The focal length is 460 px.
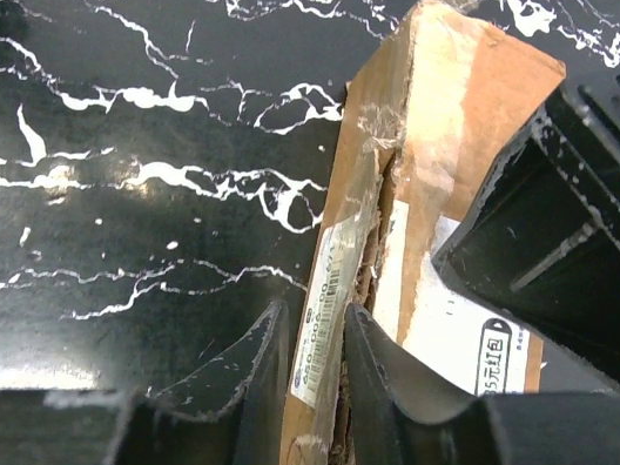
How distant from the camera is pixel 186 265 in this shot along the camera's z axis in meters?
0.197

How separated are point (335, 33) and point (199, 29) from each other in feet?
0.231

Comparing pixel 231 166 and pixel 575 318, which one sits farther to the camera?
pixel 231 166

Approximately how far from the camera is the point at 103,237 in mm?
187

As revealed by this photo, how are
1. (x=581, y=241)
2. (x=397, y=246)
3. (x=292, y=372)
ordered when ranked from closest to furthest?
1. (x=581, y=241)
2. (x=397, y=246)
3. (x=292, y=372)

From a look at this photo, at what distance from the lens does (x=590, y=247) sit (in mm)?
97

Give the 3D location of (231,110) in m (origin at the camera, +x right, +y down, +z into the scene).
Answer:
(-0.036, -0.056, 0.216)

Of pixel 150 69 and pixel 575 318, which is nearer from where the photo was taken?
pixel 575 318

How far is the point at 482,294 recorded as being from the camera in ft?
0.452

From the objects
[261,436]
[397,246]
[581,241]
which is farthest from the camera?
[397,246]

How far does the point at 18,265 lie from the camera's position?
17.5 centimetres

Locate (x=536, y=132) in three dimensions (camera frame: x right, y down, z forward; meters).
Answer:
(0.044, -0.019, 0.088)

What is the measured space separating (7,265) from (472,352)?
17.4cm

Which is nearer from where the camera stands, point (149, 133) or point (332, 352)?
point (332, 352)

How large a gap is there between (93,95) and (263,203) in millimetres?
84

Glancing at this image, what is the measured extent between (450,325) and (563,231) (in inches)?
2.46

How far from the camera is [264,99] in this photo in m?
0.222

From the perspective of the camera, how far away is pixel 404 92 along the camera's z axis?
162 millimetres

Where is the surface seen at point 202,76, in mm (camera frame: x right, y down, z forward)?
(-49, -71, 213)

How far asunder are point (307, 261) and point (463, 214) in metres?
0.081

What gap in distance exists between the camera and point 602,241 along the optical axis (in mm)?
93

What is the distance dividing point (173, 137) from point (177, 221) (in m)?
0.037

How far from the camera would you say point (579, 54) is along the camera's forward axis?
1.028 feet
